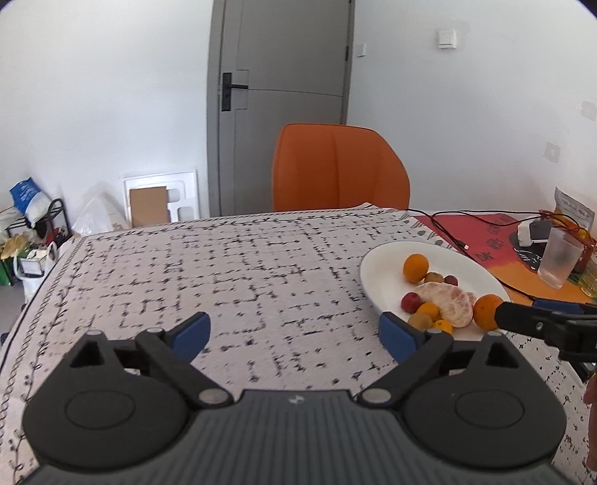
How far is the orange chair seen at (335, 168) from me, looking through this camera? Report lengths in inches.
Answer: 32.7 inches.
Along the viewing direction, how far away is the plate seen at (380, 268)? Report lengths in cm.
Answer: 34.2 centimetres.
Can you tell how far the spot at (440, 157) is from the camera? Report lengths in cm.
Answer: 100.9 centimetres.
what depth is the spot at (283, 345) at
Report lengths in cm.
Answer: 25.7 centimetres.
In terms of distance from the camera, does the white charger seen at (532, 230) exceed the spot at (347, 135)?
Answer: No.
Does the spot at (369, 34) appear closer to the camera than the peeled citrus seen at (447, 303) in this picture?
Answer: No.
